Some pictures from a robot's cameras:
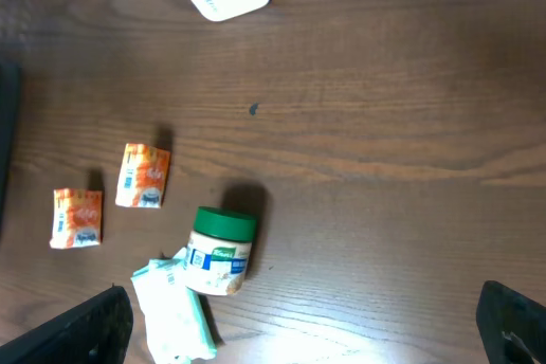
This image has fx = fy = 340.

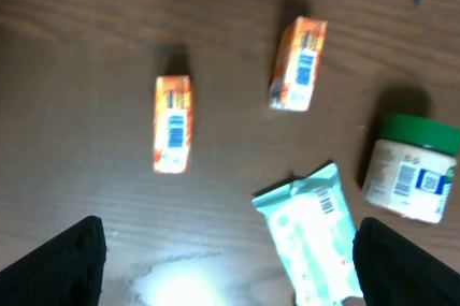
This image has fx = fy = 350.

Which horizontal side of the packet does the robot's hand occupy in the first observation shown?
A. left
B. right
B
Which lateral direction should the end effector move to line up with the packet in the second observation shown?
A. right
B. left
A
